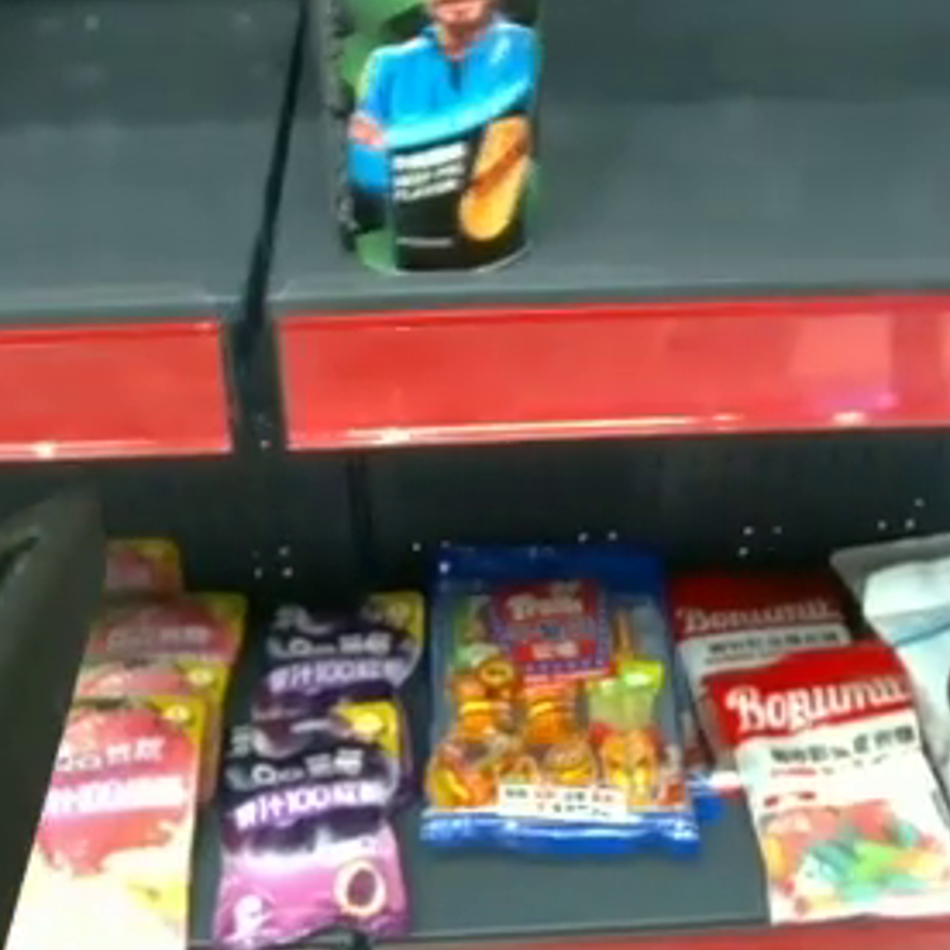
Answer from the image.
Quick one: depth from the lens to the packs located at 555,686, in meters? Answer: roughly 0.708 meters
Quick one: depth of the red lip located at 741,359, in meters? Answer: roughly 0.338 meters
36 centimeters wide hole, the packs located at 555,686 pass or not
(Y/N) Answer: Y
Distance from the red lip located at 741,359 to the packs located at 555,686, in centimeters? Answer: roughly 39.3 centimeters
